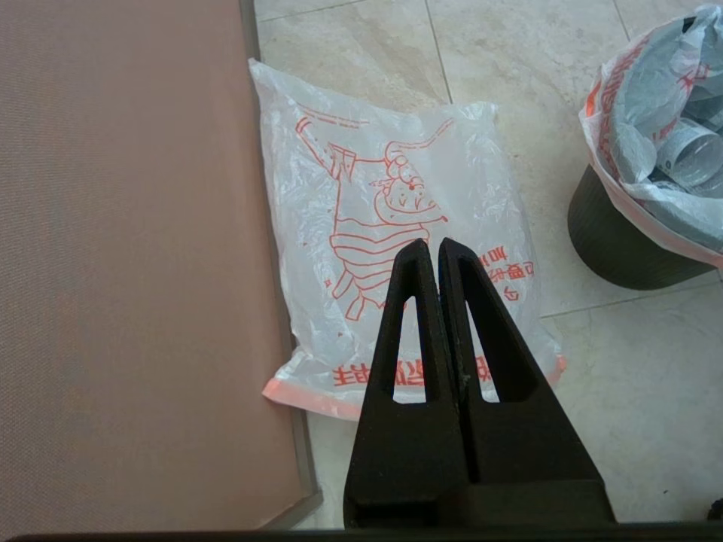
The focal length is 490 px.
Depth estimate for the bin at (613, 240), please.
60.0 cm, roughly.
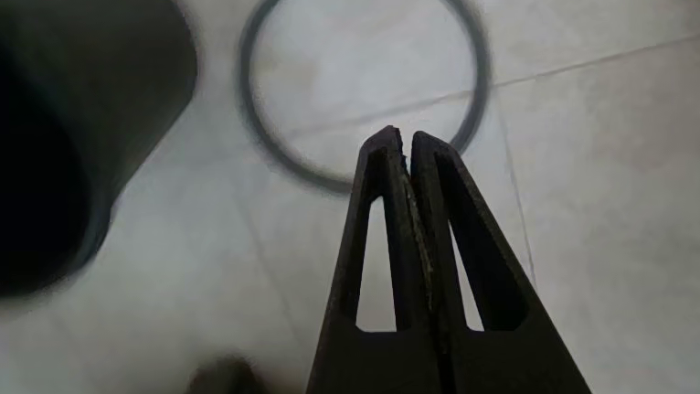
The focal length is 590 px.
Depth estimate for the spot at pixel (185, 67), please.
58.4 cm, roughly.
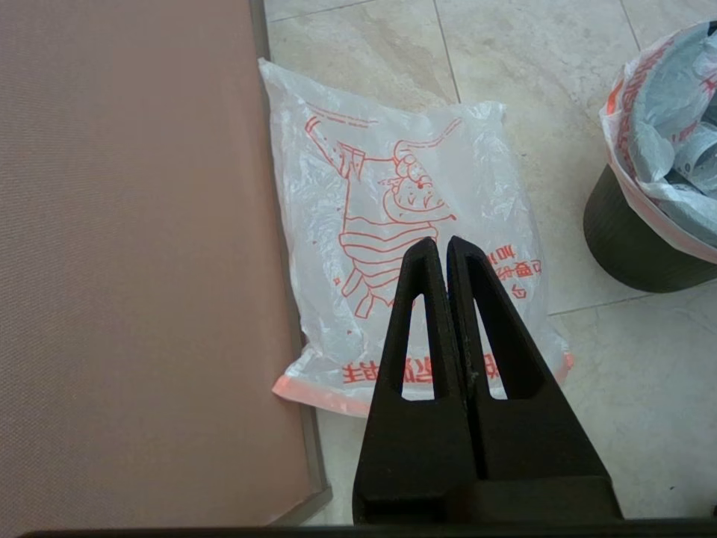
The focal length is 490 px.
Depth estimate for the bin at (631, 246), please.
58.6 cm, roughly.
